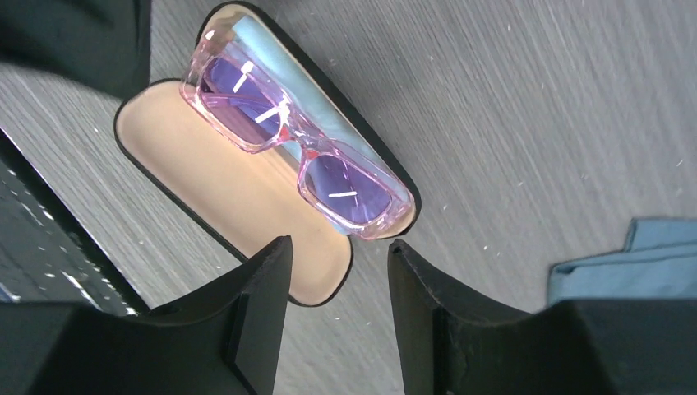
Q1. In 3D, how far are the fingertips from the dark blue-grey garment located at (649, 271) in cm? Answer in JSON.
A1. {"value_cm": 26.5}

